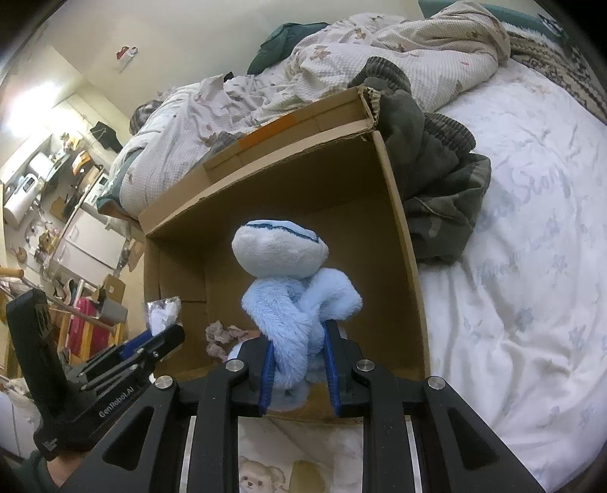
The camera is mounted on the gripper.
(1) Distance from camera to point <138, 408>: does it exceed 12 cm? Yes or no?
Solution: No.
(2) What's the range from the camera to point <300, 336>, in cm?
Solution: Roughly 9.9 cm.
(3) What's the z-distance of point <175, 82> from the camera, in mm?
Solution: Around 1033 mm.
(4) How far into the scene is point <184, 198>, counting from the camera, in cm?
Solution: 32.3 cm or so.
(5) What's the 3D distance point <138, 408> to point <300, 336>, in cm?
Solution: Around 7.3 cm, point to point.
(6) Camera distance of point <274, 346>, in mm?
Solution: Approximately 97 mm.
